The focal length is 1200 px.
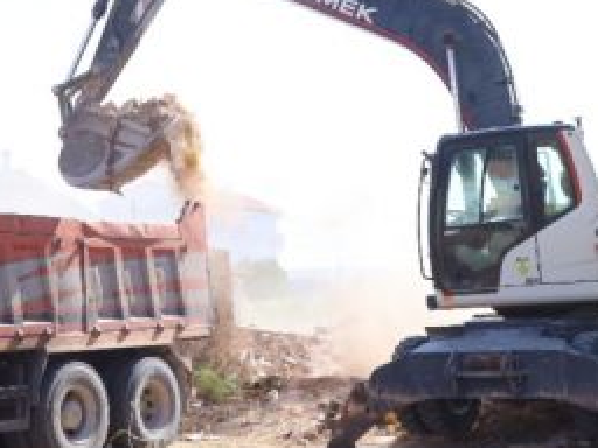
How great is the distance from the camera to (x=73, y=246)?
11481mm

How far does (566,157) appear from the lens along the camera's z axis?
10841mm

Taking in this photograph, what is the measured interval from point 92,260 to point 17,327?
4.51ft

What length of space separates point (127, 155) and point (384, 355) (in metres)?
6.59

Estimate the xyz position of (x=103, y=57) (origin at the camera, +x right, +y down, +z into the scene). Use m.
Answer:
(-2.35, -2.03, 14.37)

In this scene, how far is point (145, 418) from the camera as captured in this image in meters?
12.6

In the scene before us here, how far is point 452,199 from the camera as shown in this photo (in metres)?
11.1

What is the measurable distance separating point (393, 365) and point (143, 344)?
3010 millimetres

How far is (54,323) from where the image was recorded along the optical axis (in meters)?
11.1

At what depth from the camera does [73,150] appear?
46.4 feet

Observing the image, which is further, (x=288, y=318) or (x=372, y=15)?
(x=288, y=318)

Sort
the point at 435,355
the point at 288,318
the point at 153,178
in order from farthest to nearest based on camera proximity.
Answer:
the point at 288,318
the point at 153,178
the point at 435,355

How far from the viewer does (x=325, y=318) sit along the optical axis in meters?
22.6

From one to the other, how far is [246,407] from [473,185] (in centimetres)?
539

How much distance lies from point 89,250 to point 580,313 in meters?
4.61

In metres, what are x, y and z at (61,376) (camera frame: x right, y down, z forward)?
(-2.24, 1.46, 11.22)

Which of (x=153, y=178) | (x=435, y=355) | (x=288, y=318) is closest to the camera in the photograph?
(x=435, y=355)

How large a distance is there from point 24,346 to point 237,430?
12.8 ft

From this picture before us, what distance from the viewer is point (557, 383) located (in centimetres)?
995

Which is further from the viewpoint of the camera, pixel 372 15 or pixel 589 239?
pixel 372 15

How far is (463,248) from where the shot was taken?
11092 mm

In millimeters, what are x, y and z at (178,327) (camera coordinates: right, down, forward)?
(-1292, 1120, 12881)

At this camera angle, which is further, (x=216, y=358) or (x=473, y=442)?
(x=216, y=358)
